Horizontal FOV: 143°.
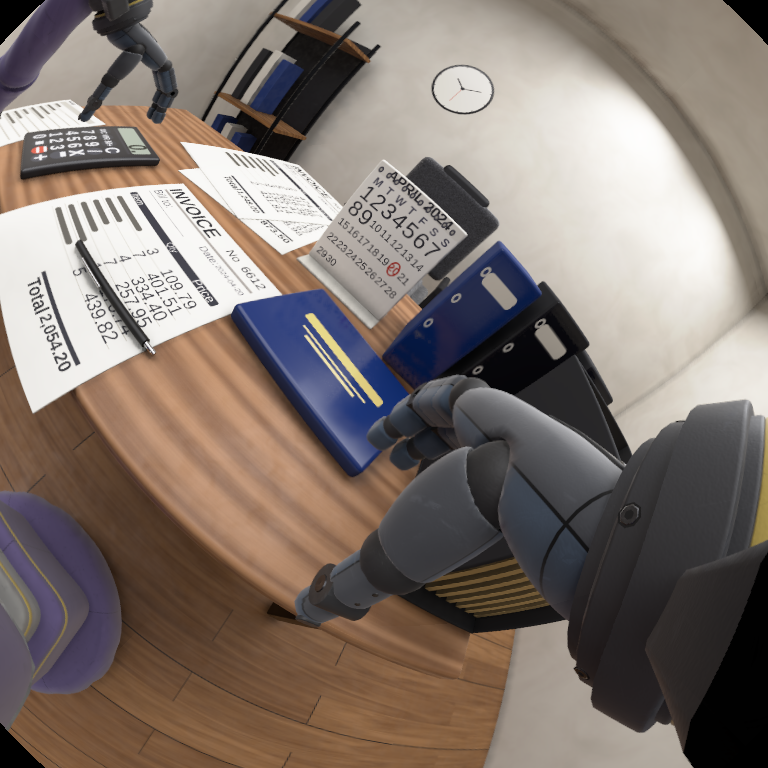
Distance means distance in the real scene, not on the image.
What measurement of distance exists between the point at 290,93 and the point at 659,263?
2998 mm

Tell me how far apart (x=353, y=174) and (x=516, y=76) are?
1421 mm

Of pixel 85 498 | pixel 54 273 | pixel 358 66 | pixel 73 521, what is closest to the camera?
pixel 54 273

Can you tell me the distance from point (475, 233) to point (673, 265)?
1.589 meters

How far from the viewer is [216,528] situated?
29.1 cm

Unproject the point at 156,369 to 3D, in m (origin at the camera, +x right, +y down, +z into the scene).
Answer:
(-0.306, -0.020, 0.337)

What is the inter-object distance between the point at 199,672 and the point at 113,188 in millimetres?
1330

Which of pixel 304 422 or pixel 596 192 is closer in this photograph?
pixel 304 422

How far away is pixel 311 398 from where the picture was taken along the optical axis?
0.454 meters

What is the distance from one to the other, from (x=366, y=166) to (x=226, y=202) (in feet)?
5.511

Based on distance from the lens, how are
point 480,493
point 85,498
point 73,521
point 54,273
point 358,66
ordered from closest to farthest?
1. point 480,493
2. point 54,273
3. point 73,521
4. point 85,498
5. point 358,66

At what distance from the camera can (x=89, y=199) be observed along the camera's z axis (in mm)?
338

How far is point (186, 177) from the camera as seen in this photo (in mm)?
584

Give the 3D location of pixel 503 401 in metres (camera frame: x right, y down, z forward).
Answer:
(0.036, 0.005, 0.087)

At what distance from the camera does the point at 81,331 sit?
26.9cm

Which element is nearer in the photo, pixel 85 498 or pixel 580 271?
pixel 85 498

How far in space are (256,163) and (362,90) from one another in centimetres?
150.0

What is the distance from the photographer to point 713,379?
4.445ft

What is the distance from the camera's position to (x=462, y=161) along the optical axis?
1.653 meters

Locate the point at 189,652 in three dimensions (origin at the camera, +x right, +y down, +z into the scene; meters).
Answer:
(-0.597, 0.824, 0.551)

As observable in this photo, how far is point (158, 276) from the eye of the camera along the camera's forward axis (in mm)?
401

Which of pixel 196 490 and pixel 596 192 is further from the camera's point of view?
pixel 596 192

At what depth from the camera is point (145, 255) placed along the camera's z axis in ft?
1.305
